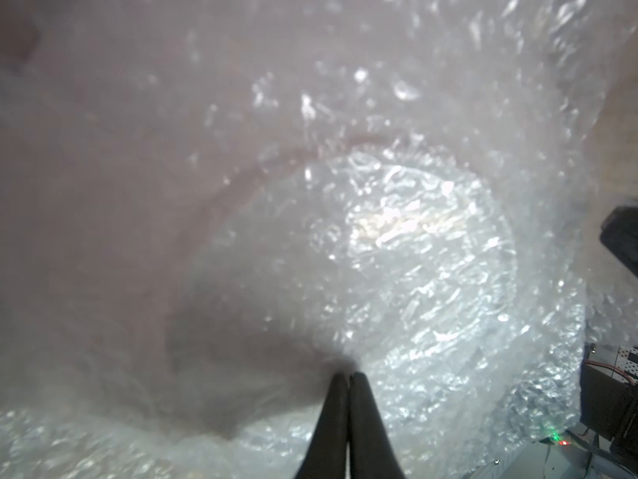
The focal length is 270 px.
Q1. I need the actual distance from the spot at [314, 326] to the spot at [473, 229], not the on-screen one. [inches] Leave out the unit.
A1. 2.4

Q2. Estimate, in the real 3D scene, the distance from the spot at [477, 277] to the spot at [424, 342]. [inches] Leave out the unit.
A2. 1.3

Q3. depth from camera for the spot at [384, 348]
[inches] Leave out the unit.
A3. 4.0

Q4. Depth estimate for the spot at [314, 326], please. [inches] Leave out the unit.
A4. 3.7

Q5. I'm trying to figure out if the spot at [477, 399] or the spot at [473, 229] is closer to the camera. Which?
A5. spot at [473, 229]

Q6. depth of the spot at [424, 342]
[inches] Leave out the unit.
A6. 4.1

